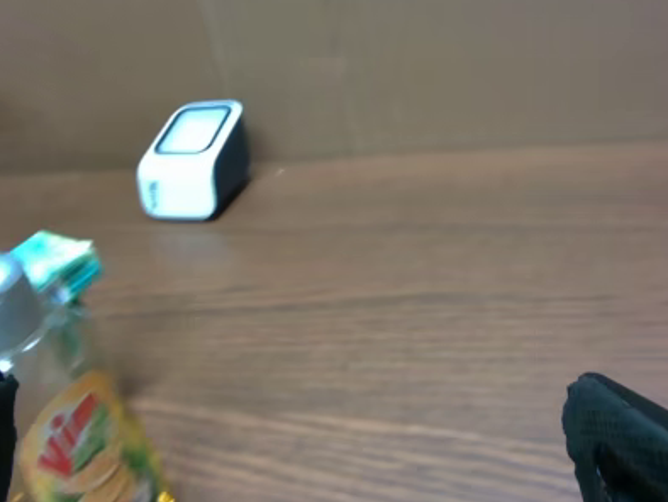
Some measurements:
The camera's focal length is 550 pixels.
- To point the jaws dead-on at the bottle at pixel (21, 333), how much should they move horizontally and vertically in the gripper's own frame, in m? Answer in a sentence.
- It's 0.103 meters left and 0.057 meters down in the gripper's frame.
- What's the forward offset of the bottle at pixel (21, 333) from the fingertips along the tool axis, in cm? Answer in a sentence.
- The approach-axis offset between the TCP and the bottle at pixel (21, 333) is 8.8 centimeters.
